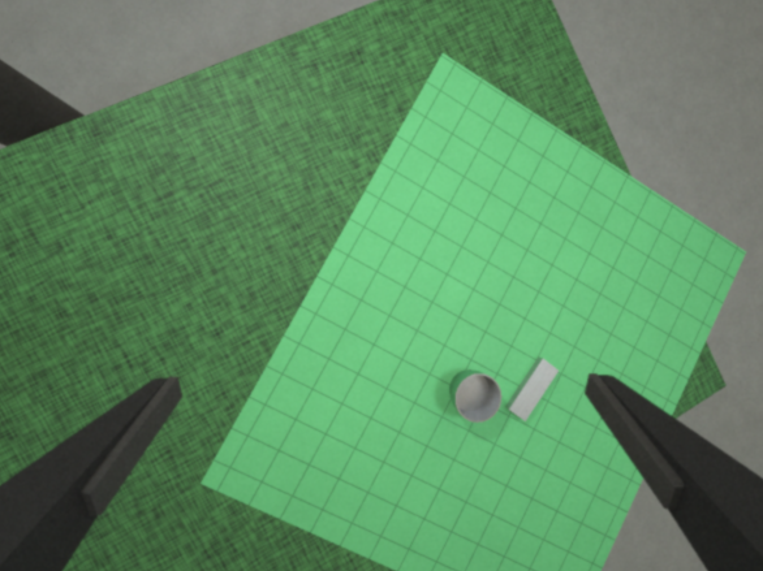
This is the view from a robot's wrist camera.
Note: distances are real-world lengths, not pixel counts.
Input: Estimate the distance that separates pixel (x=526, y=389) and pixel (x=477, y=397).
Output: About 6 centimetres.
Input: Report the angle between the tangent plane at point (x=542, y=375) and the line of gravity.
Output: About 89 degrees.
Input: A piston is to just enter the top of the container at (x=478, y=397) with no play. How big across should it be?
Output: About 5 centimetres.
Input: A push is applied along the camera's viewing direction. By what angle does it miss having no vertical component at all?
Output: About 81 degrees.
